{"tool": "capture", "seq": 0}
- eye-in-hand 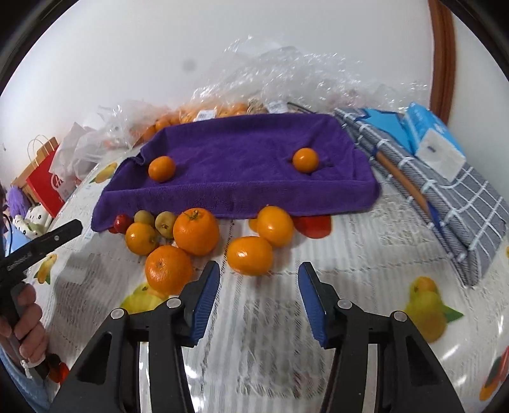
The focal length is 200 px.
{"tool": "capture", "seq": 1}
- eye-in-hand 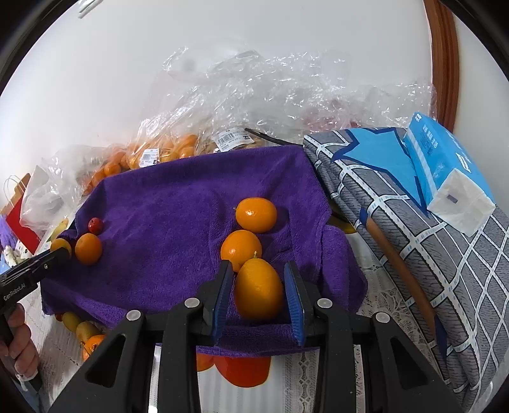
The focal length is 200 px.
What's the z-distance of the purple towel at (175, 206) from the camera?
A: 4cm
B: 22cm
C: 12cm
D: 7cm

B

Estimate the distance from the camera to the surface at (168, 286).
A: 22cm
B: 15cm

B

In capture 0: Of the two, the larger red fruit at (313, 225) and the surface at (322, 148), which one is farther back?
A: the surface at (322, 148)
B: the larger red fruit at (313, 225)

A

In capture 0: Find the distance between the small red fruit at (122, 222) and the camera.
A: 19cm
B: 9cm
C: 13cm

A

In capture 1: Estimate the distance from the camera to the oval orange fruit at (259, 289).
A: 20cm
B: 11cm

B

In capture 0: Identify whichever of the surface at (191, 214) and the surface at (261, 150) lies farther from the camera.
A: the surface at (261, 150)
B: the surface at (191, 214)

A

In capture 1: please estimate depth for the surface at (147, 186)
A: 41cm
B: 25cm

B

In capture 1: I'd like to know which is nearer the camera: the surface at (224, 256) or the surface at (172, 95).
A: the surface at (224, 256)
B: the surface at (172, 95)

A

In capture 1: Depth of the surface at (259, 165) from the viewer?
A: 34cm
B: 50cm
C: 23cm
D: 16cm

C

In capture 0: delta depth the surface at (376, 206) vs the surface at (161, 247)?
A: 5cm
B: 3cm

A

